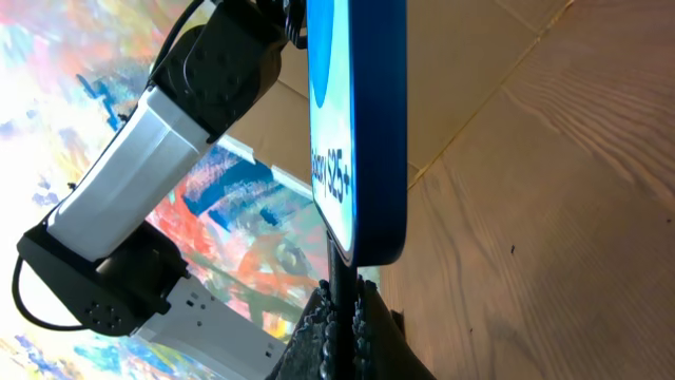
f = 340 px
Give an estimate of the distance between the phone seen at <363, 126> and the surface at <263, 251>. 106.5 cm
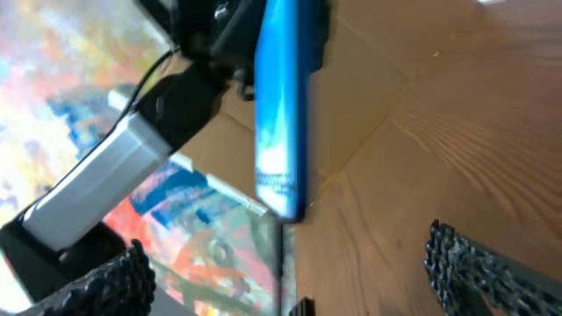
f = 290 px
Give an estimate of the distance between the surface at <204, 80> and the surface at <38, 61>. 87.5 cm
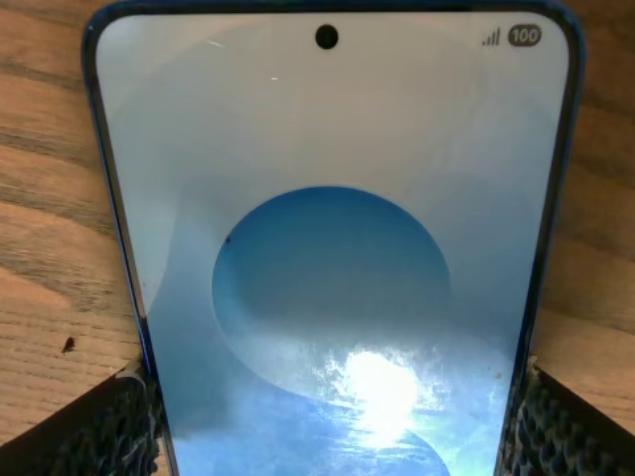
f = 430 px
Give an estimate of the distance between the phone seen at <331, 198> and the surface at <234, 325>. 3.2 cm
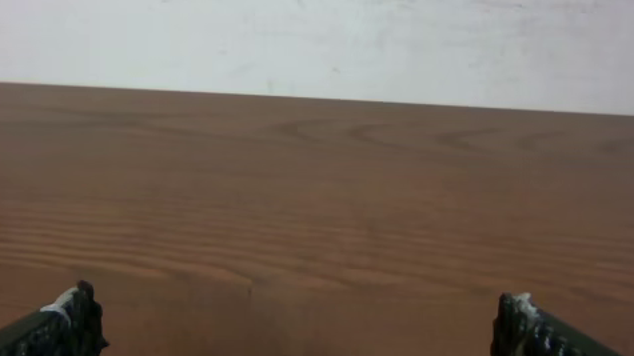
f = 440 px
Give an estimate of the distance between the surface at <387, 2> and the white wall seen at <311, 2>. 9.7 cm
